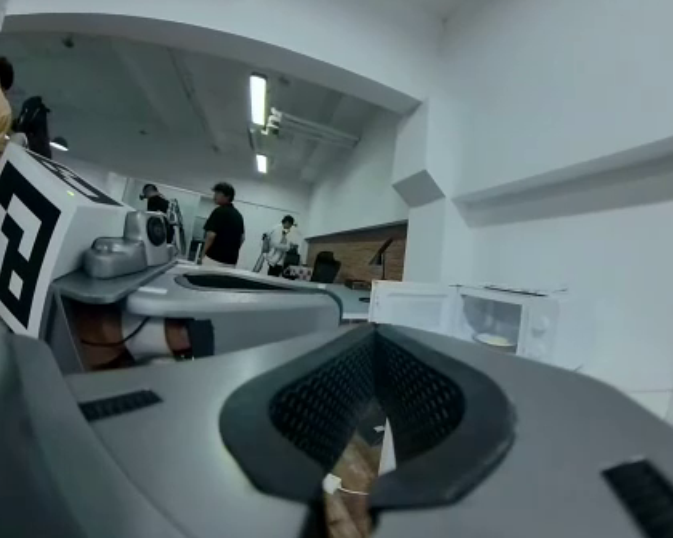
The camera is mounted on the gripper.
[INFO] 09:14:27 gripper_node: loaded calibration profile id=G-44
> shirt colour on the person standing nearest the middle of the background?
Black
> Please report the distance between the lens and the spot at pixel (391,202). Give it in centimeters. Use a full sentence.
Measured from the camera, the spot at pixel (391,202) is 202 cm away.
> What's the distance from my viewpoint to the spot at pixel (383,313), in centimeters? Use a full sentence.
The camera is separated from the spot at pixel (383,313) by 85 cm.
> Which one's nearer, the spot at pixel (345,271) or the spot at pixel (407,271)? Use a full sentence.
Depth-wise, of the spot at pixel (345,271) and the spot at pixel (407,271), the nearer is the spot at pixel (407,271).
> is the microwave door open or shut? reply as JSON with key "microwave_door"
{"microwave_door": "open"}
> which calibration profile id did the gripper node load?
G-44
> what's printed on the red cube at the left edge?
The cube is white, with a black marker pattern
